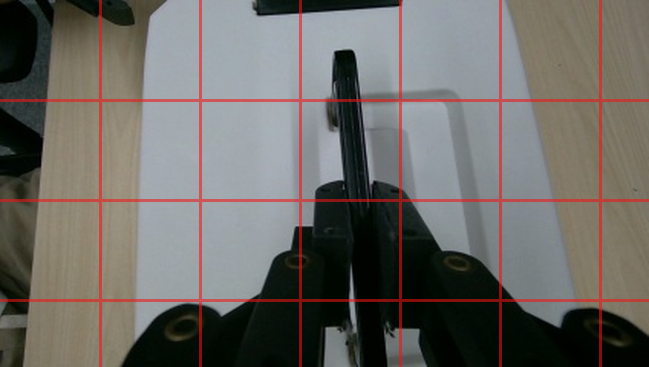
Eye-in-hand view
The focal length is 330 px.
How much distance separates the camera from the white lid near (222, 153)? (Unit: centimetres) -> approximately 13.4 cm
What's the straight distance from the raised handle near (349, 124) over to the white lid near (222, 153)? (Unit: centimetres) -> approximately 6.1 cm
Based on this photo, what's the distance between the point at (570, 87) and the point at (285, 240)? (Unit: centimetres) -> approximately 32.1 cm
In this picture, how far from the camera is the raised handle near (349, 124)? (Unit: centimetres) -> approximately 9.6 cm
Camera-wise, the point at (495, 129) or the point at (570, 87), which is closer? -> the point at (495, 129)
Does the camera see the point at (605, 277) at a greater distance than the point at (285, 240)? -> yes
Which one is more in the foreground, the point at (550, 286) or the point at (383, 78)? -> the point at (550, 286)
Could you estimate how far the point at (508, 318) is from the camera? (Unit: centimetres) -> approximately 5.3 cm
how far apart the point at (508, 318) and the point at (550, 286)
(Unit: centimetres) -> approximately 8.8 cm
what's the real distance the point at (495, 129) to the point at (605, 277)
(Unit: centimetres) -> approximately 23.5 cm
